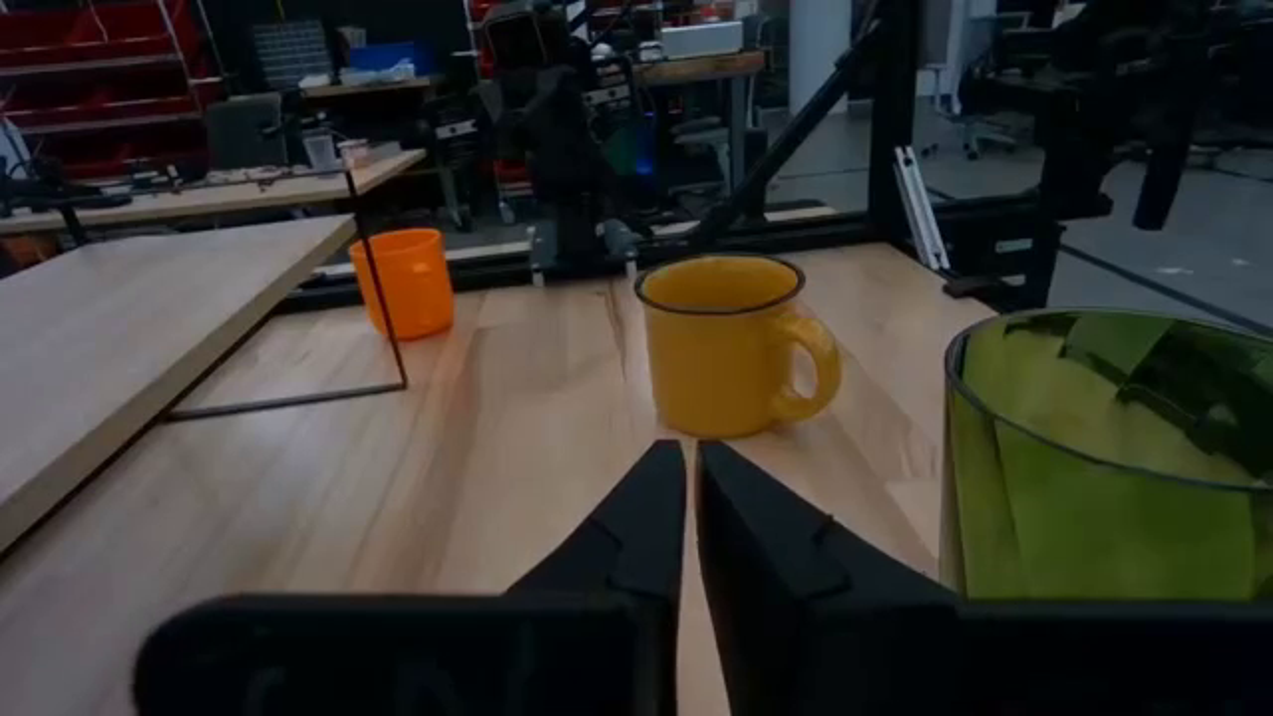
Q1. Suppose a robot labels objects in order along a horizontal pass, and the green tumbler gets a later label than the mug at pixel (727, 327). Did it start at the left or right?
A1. left

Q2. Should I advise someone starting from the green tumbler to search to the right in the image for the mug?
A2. no

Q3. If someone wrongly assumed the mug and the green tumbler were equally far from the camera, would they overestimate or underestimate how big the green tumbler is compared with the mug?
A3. overestimate

